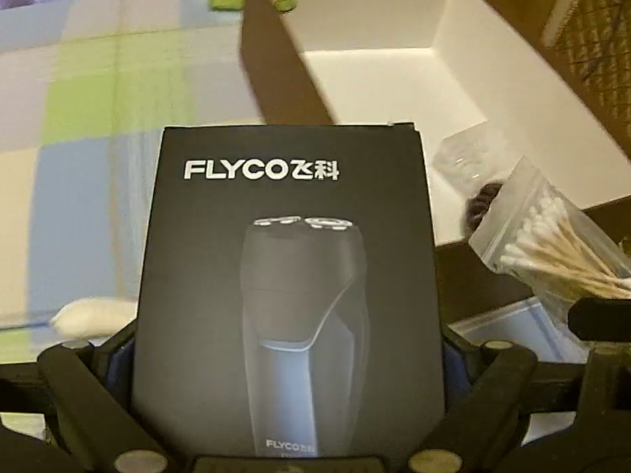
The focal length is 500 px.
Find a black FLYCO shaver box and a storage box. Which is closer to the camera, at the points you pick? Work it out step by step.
Black FLYCO shaver box: at (287, 332), depth ~ 11.6 cm
Storage box: at (377, 43), depth ~ 56.3 cm
Compare the depths: 11.6 < 56.3
Closer to the camera: black FLYCO shaver box
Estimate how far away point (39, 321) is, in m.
0.307
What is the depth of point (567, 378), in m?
0.082
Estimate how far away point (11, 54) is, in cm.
49.4
